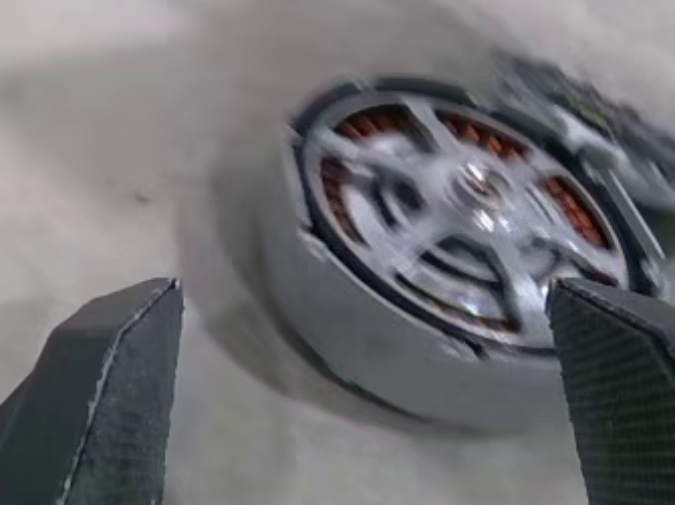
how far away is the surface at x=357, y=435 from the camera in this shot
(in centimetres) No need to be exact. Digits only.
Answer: 16
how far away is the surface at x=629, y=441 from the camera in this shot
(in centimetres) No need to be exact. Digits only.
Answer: 8
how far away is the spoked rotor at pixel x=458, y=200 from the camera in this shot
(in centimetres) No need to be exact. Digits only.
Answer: 18
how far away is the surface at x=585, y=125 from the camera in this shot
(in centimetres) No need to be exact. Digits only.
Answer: 24
